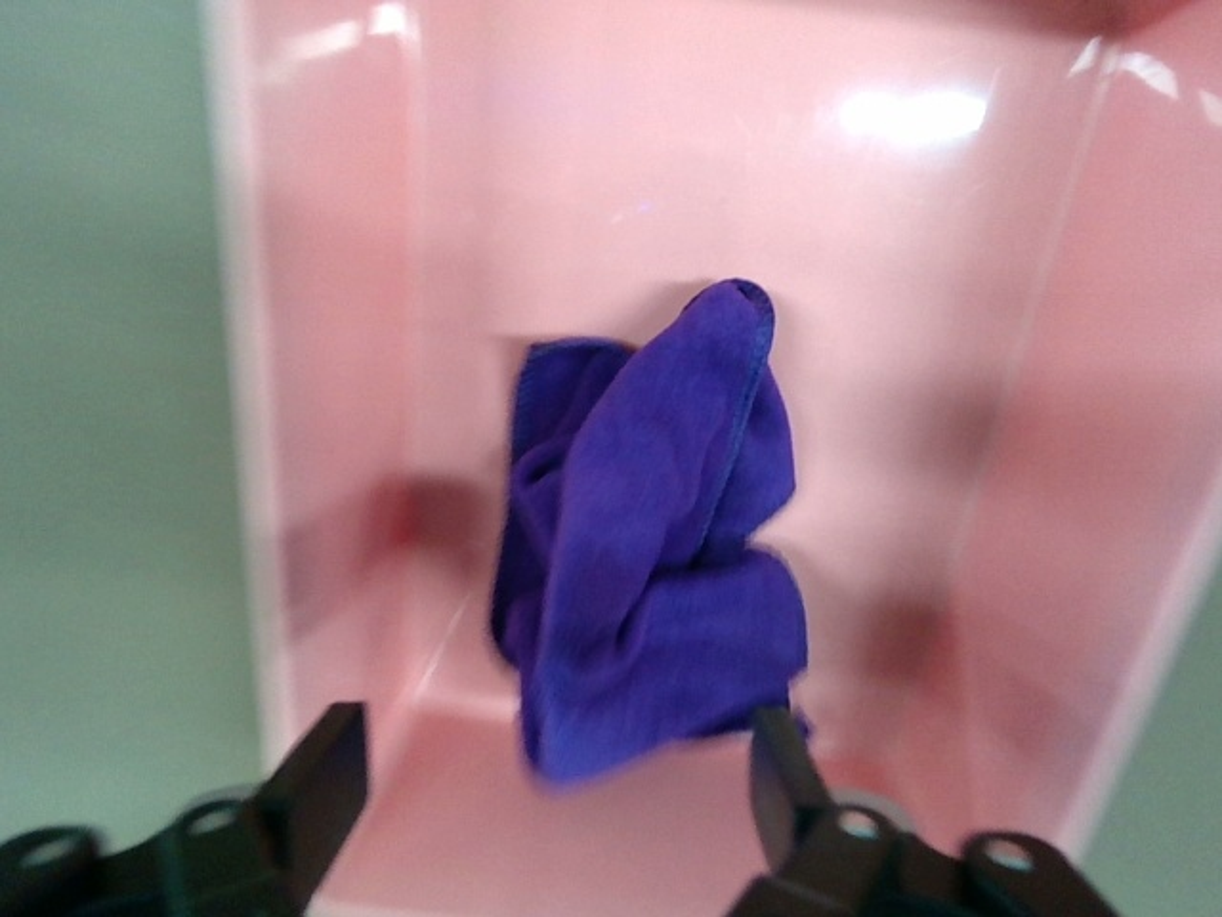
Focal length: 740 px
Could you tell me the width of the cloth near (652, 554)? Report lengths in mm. 102 mm
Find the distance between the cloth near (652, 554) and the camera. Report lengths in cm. 24.4 cm
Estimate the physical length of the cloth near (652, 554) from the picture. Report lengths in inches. 5.7 in
